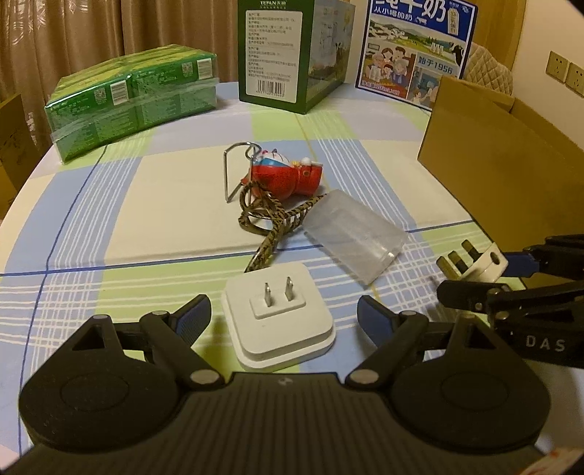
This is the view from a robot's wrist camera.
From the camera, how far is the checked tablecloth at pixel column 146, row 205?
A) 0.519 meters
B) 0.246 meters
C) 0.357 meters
B) 0.246 meters
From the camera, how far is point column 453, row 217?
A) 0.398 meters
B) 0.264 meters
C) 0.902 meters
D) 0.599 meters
B) 0.264 meters
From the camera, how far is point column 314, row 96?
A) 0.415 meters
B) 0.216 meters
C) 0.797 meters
A) 0.415 meters
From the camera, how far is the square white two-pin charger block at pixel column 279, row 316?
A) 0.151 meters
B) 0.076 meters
A) 0.151 meters
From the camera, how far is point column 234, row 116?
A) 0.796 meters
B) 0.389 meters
B) 0.389 meters
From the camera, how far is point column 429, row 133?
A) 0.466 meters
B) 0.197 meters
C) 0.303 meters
C) 0.303 meters
